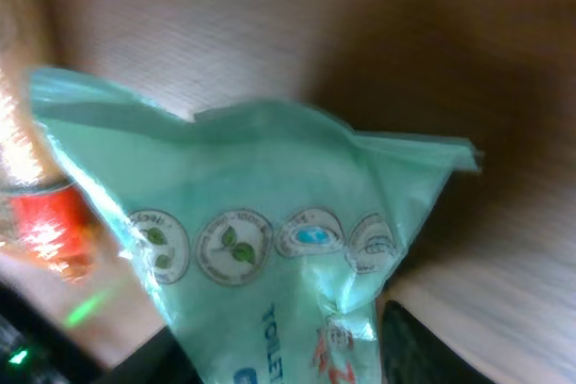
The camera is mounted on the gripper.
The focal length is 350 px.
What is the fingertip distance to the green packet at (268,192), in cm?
4.4 centimetres

